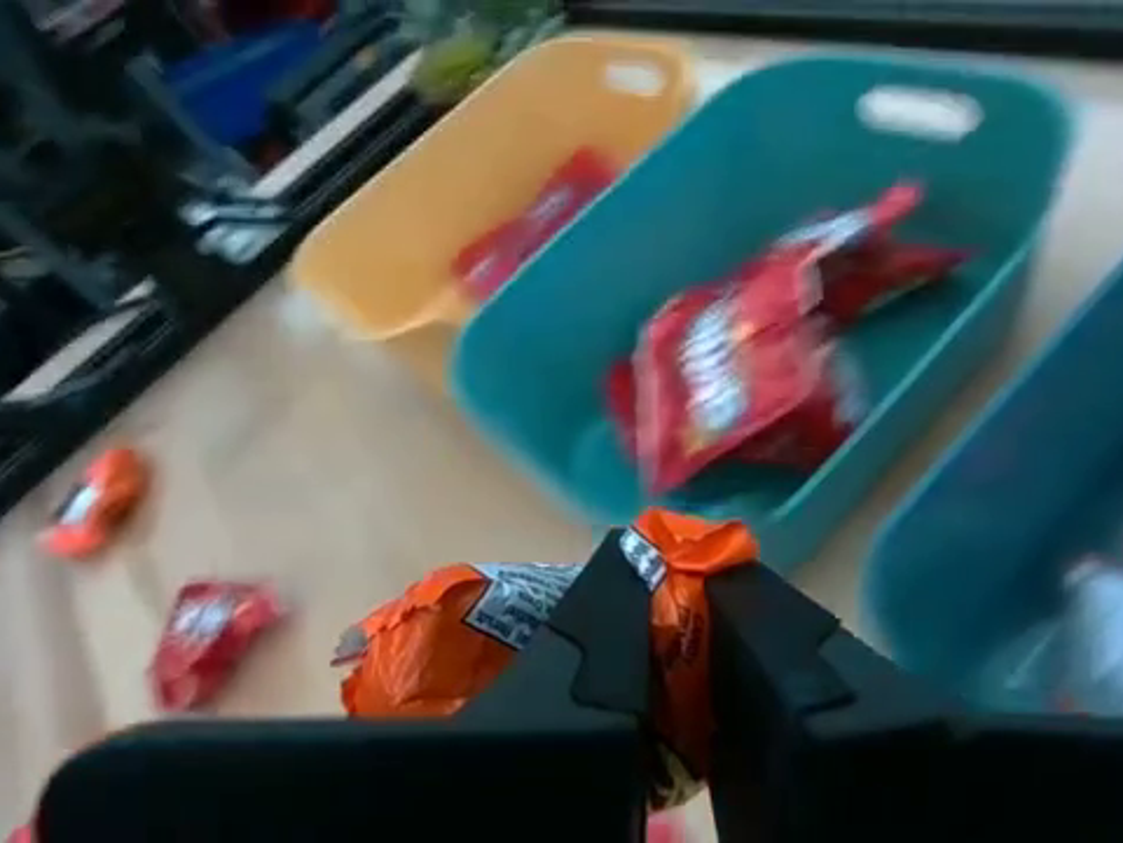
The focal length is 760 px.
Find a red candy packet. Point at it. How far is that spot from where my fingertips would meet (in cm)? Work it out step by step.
Where the fingertips would meet: pixel (668, 553), depth: about 10.9 cm
Red candy packet: pixel (225, 612), depth: about 34.2 cm
Ahead = object depth - fingertip depth = 34.2 - 10.9 = 23.3 cm
Right of the fingertips: about -17.8 cm
Down from the fingertips: about 6.7 cm
Distance = sqrt(ahead^2 + right^2 + down^2) = sqrt(23.3^2 + (-17.8)^2 + 6.7^2) = 30.1 cm
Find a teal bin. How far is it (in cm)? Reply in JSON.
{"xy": [829, 127], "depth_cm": 31.4}
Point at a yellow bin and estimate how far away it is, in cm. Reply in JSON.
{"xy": [595, 92], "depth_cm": 42.0}
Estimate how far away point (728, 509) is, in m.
0.276
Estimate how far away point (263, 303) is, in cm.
56.6
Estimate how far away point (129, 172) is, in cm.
49.2
